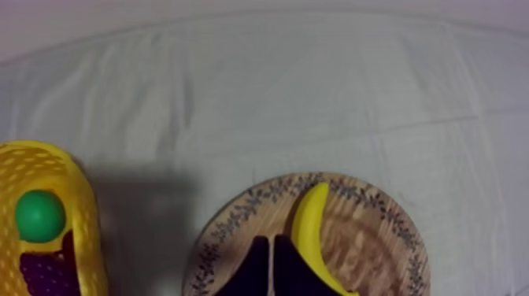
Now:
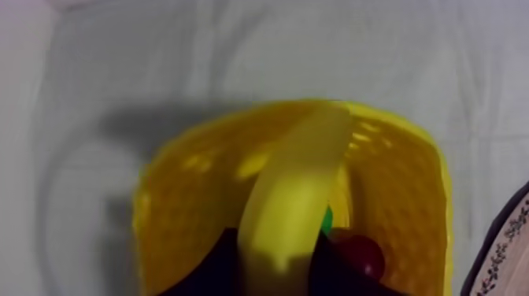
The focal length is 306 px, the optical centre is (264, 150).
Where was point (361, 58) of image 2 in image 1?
[105, 121]
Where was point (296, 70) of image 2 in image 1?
[66, 134]
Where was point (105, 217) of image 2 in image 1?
out of view
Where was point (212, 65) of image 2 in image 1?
[24, 134]
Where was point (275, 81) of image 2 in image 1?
[54, 143]
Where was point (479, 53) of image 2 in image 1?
[206, 100]
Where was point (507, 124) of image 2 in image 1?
[228, 156]
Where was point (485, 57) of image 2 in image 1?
[212, 102]
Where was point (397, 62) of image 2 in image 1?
[130, 120]
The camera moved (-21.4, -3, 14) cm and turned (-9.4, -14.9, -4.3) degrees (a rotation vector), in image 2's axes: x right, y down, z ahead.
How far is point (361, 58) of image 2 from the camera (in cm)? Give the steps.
In image 1: (105, 121)
Lens distortion: too large to triangulate
Estimated depth: about 29.0 cm
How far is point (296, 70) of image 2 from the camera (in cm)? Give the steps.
In image 1: (66, 134)
Lens distortion: too large to triangulate
Estimated depth: about 29.5 cm
